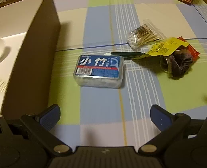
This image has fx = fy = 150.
**Question:** In this picture, how far from the camera is the blue floss-pick case @ (99, 70)?
**Answer:** ~25.7 cm.

**Question:** What depth would a depth sensor at the camera report for the yellow packet @ (165, 46)?
**Answer:** ~25.9 cm.

**Question:** Please tell me the depth of pixel (61, 20) as seen from the camera.
**Answer:** ~39.5 cm.

**Question:** Estimate how far from the lens the dark scrunchie @ (178, 64) is.
**Answer:** ~25.6 cm.

**Question:** how far away is the cotton-swab pack @ (145, 36) from the camera in this shot
**Answer:** ~30.0 cm.

**Question:** What depth would a depth sensor at the camera report for pixel (98, 107)?
**Answer:** ~25.4 cm.

